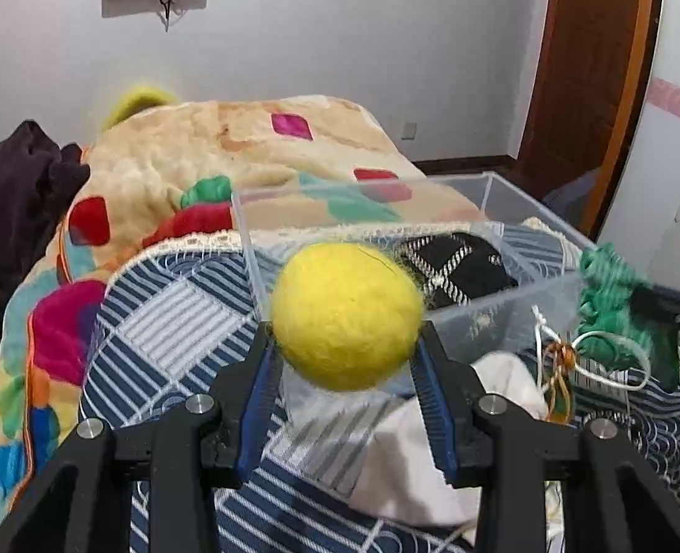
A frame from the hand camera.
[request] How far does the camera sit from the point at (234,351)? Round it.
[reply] about 24 cm
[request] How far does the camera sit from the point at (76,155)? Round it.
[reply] about 64 cm
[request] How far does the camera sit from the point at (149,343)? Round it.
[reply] about 24 cm
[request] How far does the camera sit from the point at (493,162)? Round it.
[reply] about 223 cm
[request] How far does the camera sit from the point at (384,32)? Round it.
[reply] about 145 cm
